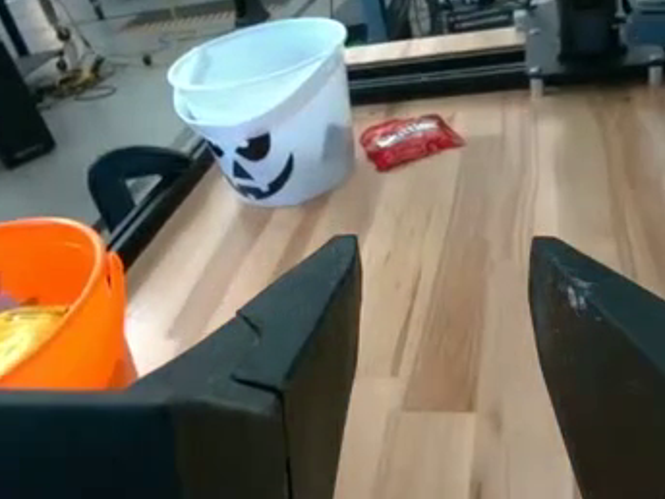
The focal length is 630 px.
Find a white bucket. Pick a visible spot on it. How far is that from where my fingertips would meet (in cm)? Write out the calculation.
Where the fingertips would meet: at (452, 270), depth ≈ 11.0 cm
White bucket: at (260, 80), depth ≈ 44.9 cm
Forward = object depth - fingertip depth = 44.9 - 11.0 = 33.9 cm
Right of the fingertips ≈ -10.7 cm
Down from the fingertips ≈ -7.6 cm
Straight-line distance = √(forward² + right² + down²) = √(33.9² + (-10.7)² + (-7.6)²) = 36.4 cm
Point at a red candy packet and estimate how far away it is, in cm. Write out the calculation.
Pixel: (401, 142)
Opposite edges: (366, 153), (446, 126)
Size in the image = √((446 - 366)² + (153 - 126)²) = 84 px
Actual size ≈ 7.6 cm
Depth = focal length · actual size / size in the image = 630 · 7.6 / 84 = 57.0 cm
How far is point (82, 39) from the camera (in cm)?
467.9
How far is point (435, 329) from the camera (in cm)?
36.1
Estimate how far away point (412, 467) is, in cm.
28.8
